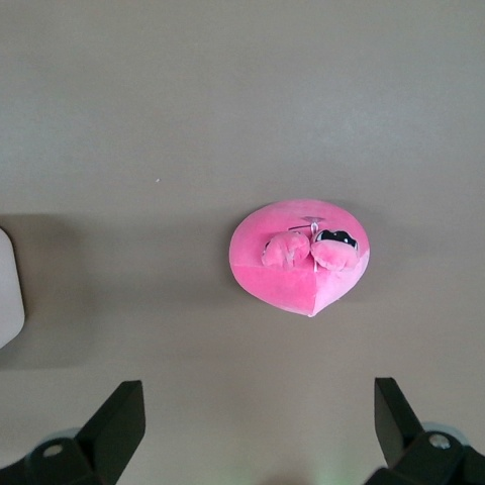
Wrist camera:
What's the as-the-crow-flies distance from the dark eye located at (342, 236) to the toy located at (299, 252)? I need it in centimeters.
5.1 centimeters

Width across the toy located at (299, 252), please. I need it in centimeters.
17.1 centimeters

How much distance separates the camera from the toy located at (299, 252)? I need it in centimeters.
43.4 centimeters

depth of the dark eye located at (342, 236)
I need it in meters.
0.438 meters

